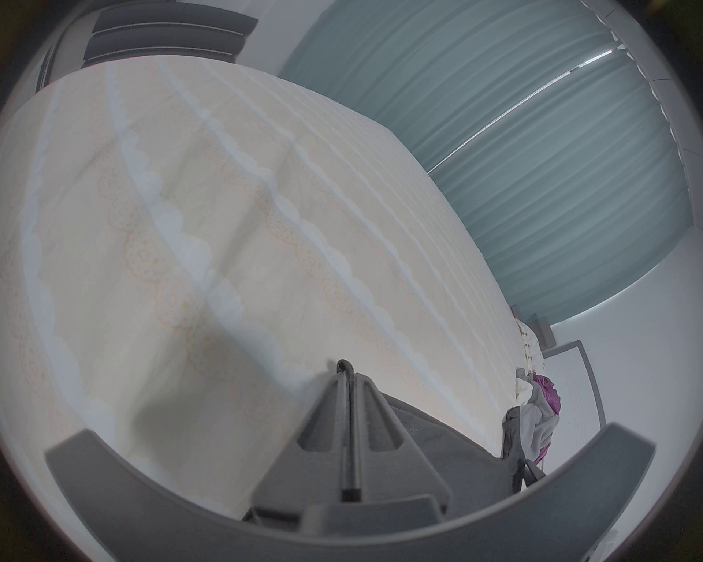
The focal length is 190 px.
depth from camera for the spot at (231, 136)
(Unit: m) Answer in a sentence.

From the lens, the spot at (231, 136) is about 0.122 metres away.

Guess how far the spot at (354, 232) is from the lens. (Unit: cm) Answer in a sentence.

In this image, the depth of the spot at (354, 232) is roughly 17.6 centimetres.

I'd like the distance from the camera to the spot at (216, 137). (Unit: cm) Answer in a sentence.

In camera coordinates, the spot at (216, 137) has a depth of 11.1 centimetres.

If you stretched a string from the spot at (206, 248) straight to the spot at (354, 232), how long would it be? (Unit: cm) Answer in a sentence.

The distance of the spot at (206, 248) from the spot at (354, 232) is about 12.5 centimetres.

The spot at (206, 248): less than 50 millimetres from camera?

No

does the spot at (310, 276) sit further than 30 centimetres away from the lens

No

